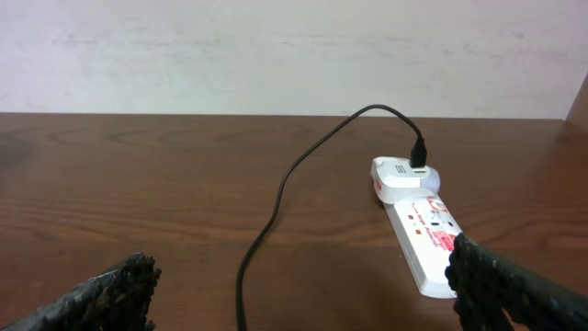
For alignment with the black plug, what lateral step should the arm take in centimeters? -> 14.5 right
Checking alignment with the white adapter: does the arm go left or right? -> right
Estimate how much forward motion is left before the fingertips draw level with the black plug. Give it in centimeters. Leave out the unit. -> 24.5
